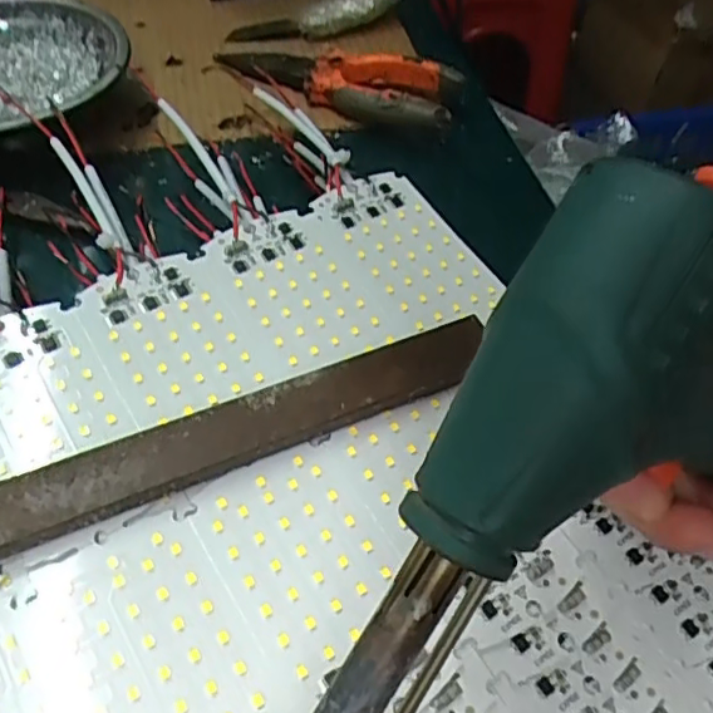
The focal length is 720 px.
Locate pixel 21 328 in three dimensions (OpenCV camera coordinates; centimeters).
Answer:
(-11.7, -1.0, 25.1)

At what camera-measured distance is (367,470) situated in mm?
238

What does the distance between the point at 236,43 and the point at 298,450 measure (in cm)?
31.0

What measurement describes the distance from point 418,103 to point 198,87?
0.420 feet

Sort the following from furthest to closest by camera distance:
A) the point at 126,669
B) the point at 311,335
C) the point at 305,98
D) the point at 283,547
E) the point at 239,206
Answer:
the point at 305,98 → the point at 239,206 → the point at 311,335 → the point at 283,547 → the point at 126,669

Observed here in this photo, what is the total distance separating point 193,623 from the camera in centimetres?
20.8

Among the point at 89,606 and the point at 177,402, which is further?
the point at 177,402

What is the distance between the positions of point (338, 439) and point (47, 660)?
4.22 inches

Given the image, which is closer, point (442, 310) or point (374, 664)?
point (374, 664)

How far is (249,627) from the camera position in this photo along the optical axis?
0.21 metres

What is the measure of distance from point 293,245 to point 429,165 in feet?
0.50

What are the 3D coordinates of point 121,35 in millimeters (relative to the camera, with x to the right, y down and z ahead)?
(-126, -172, 386)

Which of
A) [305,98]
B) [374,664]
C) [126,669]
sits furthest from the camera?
[305,98]

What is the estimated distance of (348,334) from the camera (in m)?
0.27

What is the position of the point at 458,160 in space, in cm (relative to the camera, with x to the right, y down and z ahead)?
(5.7, -10.9, 39.9)

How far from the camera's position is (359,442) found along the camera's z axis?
0.24 m

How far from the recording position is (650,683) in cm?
21.7

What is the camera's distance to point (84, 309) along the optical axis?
259mm

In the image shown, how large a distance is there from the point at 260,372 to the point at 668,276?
153 millimetres

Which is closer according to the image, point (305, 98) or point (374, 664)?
point (374, 664)

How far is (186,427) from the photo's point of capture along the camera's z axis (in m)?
0.23

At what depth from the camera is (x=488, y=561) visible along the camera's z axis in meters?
0.14

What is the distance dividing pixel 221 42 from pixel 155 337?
271 millimetres
